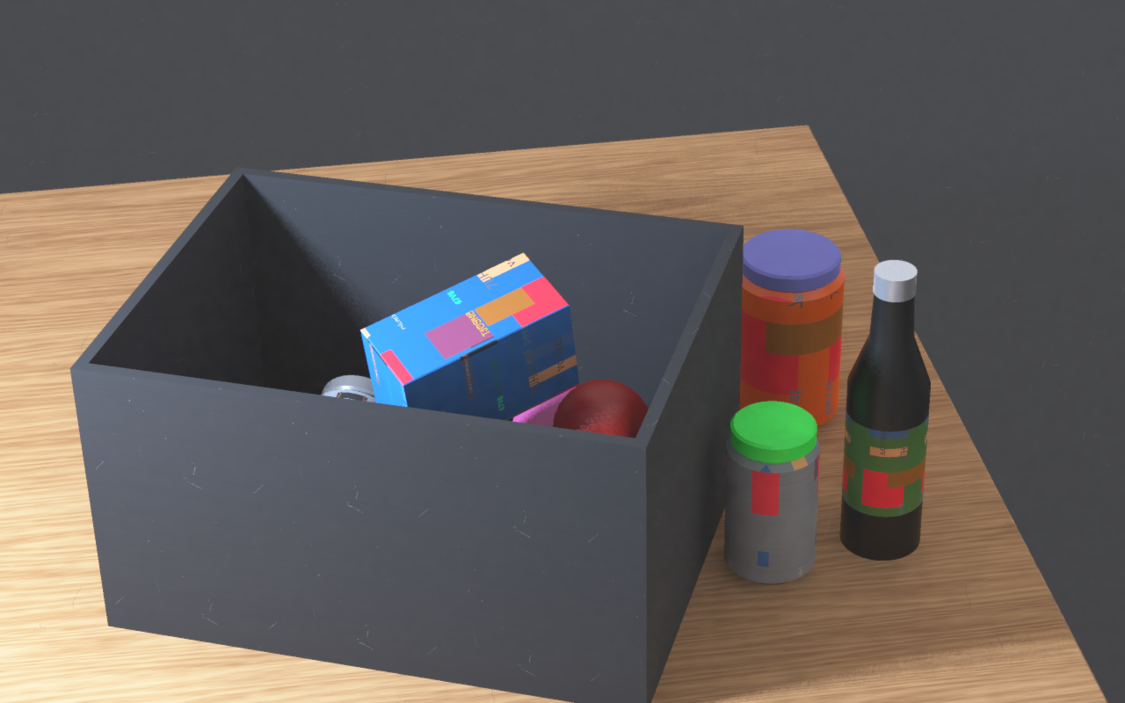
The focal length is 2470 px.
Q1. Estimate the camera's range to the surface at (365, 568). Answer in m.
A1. 1.69

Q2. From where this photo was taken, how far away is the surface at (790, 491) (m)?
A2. 1.76

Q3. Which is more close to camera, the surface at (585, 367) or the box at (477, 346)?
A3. box at (477, 346)

